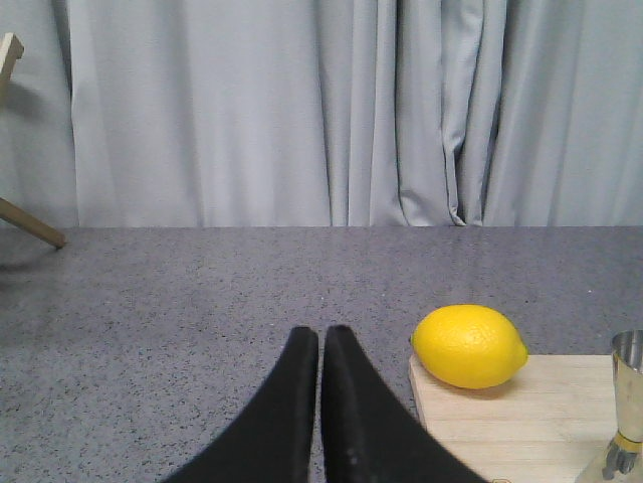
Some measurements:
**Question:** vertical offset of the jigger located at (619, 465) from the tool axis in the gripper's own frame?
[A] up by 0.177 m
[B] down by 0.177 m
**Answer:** B

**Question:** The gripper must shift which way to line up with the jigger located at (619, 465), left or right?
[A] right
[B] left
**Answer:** A

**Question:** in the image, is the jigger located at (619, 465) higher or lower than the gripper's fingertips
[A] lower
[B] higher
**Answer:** A

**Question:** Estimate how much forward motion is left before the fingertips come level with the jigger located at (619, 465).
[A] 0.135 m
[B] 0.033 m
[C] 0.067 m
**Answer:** A

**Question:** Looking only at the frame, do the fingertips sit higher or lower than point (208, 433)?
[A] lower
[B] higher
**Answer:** B

